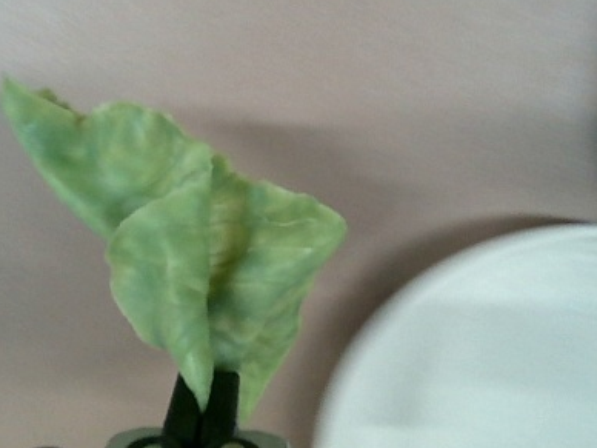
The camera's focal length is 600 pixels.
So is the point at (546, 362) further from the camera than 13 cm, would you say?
Yes

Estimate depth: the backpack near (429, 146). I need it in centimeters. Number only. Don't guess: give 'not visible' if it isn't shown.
not visible

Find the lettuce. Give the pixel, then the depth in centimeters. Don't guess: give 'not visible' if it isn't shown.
(194, 248), 14 cm

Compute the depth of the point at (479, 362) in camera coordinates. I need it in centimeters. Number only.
25

